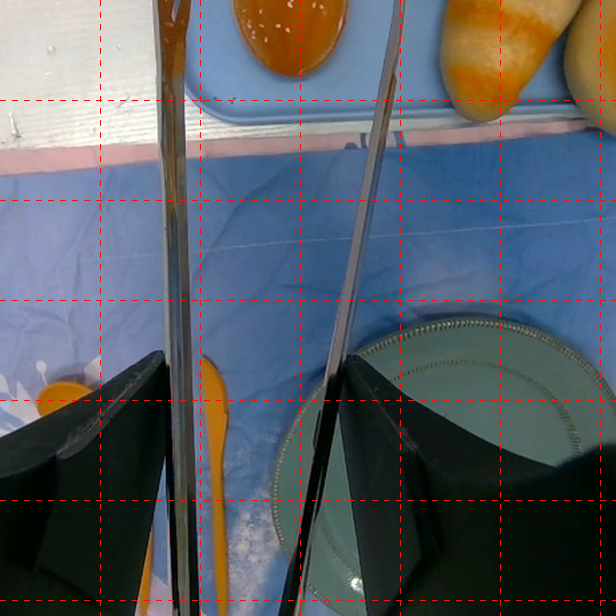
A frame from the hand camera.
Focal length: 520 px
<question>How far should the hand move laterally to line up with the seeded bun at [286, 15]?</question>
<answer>Right 0.9 cm.</answer>
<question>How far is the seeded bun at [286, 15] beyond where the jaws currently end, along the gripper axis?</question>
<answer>16.1 cm.</answer>
